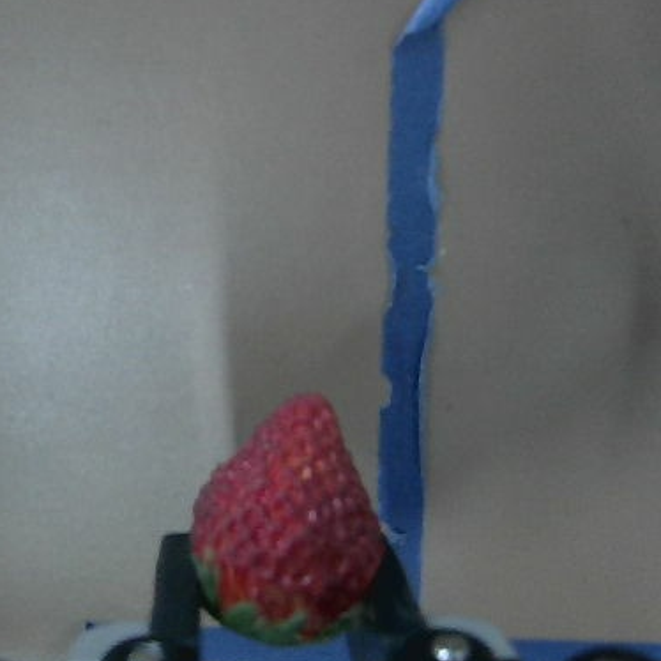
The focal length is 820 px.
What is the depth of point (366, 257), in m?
0.165
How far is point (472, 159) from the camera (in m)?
0.158
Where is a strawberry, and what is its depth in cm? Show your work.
Pixel: (288, 547)
Edge pixels: (244, 444), (323, 637)
Size in the image = sqrt((323 - 244)^2 + (637 - 444)^2) = 209 px
Real size: about 3.3 cm
Depth = focal length * real size / size in the image = 820 * 3.3 / 209 = 12.9 cm
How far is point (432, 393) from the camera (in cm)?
17.1
